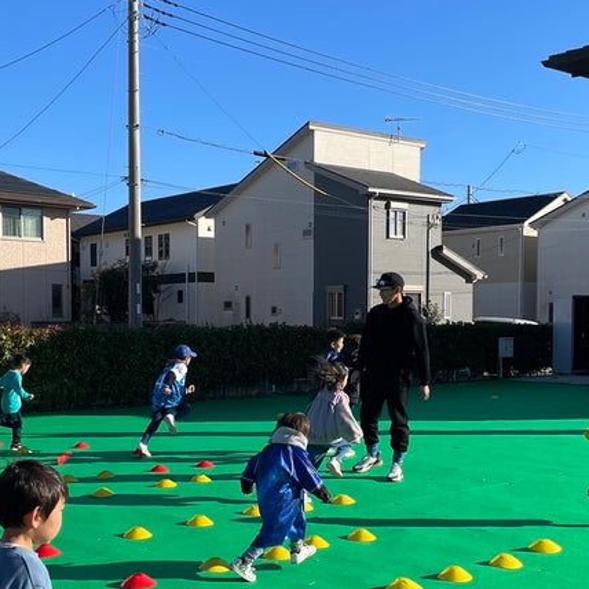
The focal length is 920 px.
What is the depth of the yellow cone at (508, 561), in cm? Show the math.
Endpoints: (489, 562), (522, 564)
Actual span: about 23.1 cm
Span in the image = sqrt((522 - 489)^2 + (564 - 562)^2) = 33 px
Depth = focal length * actual span / span in the image = 920 * 23.1 / 33 = 644.0 cm
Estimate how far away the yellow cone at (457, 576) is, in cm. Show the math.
Endpoints: (437, 575), (472, 576)
Actual span: about 22.9 cm
Span in the image = sqrt((472 - 437)^2 + (576 - 575)^2) = 35 px
Depth = focal length * actual span / span in the image = 920 * 22.9 / 35 = 601.9 cm
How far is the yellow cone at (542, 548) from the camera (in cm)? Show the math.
Endpoints: (528, 546), (562, 549)
Actual span: about 25.3 cm
Span in the image = sqrt((562 - 528)^2 + (549 - 546)^2) = 34 px
Depth = focal length * actual span / span in the image = 920 * 25.3 / 34 = 684.6 cm
